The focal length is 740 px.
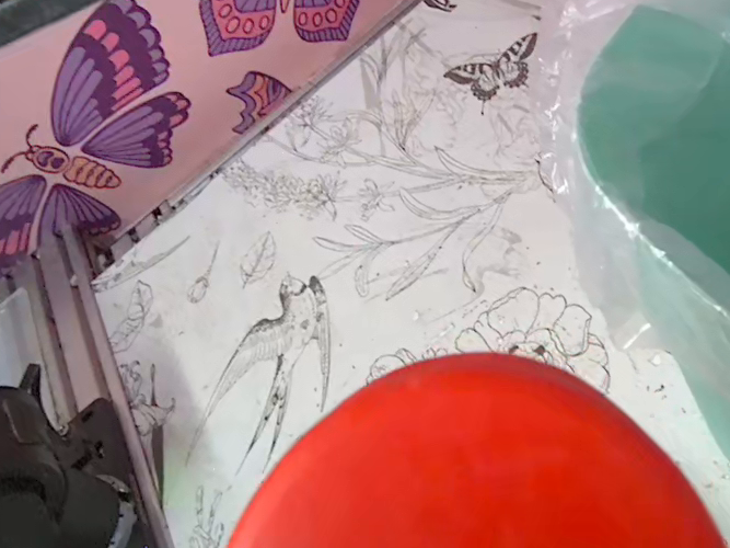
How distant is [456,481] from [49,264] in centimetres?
76.4

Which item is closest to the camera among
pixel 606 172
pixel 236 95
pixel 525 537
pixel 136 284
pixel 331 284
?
pixel 525 537

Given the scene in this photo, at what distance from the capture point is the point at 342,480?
9.0cm

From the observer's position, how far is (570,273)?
50.0 centimetres

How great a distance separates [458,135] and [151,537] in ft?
1.181

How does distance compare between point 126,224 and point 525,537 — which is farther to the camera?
point 126,224

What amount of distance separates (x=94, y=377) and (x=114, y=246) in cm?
16.3

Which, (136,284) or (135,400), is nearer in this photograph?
(135,400)

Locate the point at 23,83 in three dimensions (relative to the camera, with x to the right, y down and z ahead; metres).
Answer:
(-0.294, -0.160, 0.691)

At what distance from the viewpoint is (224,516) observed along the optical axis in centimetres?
54.9

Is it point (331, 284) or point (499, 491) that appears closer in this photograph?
point (499, 491)

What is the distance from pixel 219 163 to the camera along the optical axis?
0.764 meters

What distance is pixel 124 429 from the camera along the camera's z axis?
2.074ft

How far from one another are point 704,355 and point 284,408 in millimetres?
402

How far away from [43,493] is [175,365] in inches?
5.85

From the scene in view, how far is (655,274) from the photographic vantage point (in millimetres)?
201

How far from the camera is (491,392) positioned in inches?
3.52

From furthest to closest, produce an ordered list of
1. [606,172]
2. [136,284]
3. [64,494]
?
1. [136,284]
2. [64,494]
3. [606,172]

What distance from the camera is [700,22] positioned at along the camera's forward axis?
23.5 cm

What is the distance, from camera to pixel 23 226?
779 mm

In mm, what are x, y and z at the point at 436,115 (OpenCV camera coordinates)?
(65, -130, 630)

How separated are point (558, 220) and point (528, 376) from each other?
17.83 inches

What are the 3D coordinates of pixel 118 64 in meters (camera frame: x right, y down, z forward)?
(-0.223, -0.185, 0.715)
